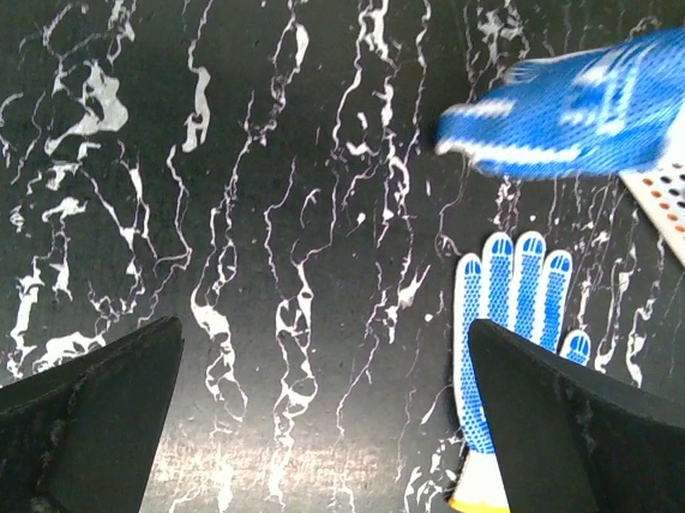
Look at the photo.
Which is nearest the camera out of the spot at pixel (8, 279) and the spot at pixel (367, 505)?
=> The spot at pixel (8, 279).
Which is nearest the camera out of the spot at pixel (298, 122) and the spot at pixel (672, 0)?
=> The spot at pixel (298, 122).
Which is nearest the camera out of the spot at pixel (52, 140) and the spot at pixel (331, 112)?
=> The spot at pixel (52, 140).
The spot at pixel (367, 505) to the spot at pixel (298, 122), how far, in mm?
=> 272mm.
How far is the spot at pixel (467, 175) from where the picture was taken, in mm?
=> 365mm.
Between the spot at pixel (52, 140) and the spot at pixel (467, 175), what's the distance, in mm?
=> 279mm.
